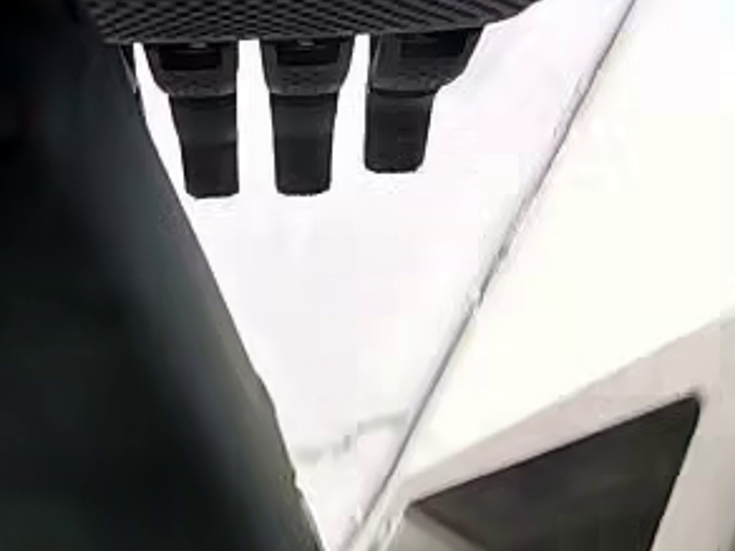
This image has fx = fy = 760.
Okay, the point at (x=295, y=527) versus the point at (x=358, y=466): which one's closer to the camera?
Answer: the point at (x=295, y=527)
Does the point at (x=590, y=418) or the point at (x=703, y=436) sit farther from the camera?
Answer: the point at (x=590, y=418)
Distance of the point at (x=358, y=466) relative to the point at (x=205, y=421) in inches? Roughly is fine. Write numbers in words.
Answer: twenty-one inches
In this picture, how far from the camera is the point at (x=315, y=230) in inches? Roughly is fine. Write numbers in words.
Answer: twenty-six inches
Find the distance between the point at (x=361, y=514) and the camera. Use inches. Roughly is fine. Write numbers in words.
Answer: twenty-three inches
